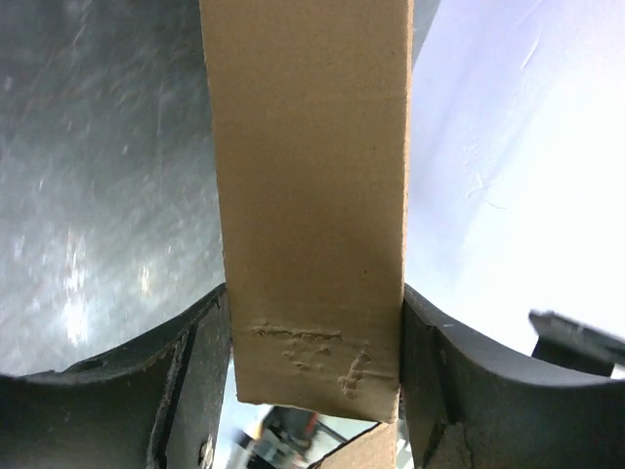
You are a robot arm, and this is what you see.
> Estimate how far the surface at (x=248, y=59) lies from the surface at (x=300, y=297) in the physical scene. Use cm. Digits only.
7.3
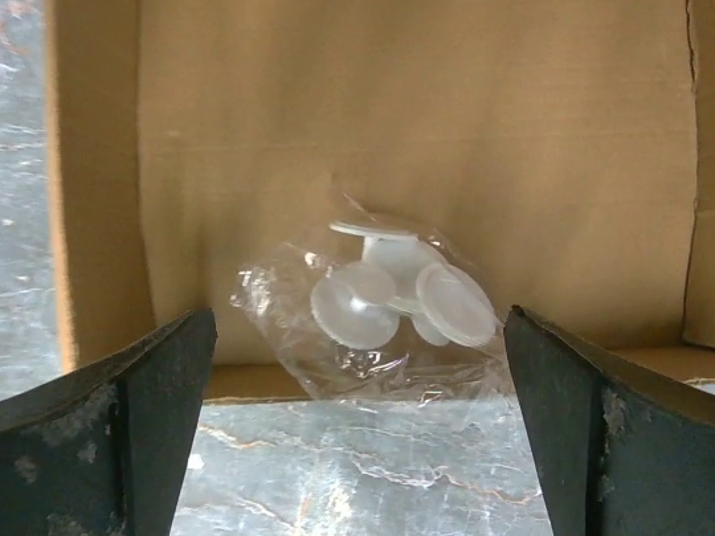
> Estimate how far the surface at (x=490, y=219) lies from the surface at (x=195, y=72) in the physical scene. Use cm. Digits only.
14.8
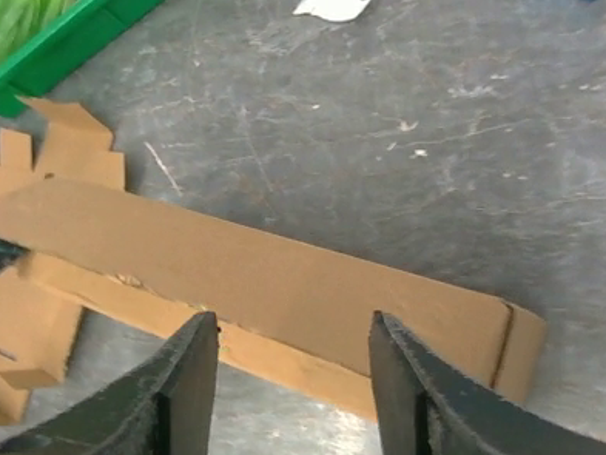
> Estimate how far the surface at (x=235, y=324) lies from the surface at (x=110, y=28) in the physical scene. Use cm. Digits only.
45.6
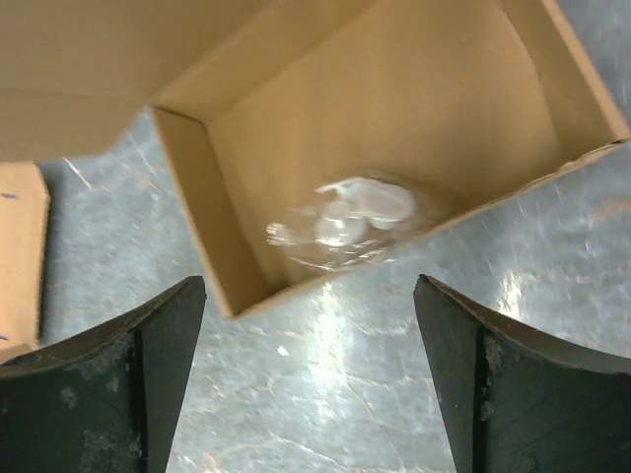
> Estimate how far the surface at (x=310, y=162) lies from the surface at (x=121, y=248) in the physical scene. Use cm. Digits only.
22.5
